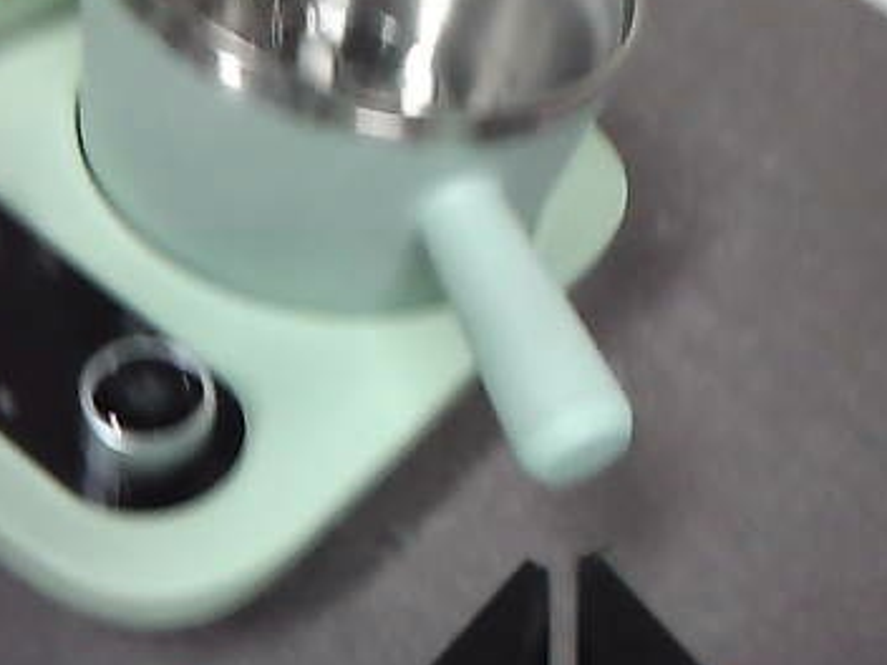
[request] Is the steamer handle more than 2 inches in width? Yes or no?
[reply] No
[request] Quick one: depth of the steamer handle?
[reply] 11.3 inches
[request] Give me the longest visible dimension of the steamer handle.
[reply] 3.5 inches
